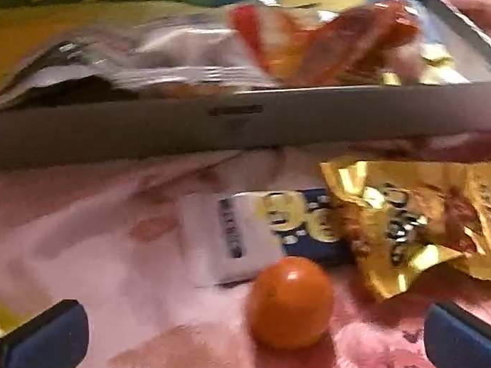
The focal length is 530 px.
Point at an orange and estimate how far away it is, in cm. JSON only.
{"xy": [290, 295], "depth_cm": 18.1}
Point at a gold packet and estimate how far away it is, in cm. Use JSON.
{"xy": [409, 218], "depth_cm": 21.9}
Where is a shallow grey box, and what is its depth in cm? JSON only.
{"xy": [33, 137], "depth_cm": 23.6}
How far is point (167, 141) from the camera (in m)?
0.254
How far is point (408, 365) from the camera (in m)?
0.194
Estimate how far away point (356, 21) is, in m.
0.255
